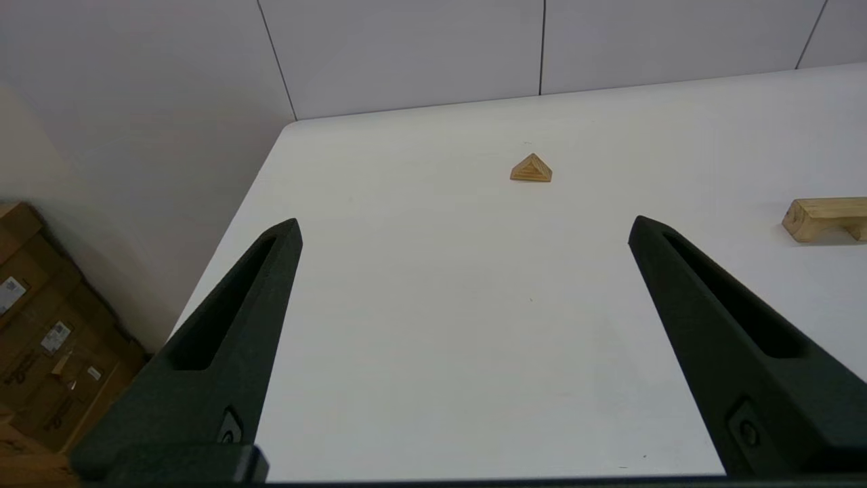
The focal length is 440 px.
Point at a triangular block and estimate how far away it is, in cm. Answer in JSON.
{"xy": [531, 169], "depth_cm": 51.6}
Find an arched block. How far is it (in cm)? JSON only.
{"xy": [823, 218], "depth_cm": 38.2}
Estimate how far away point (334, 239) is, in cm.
47.0
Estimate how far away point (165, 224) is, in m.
0.868
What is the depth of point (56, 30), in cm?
62.0
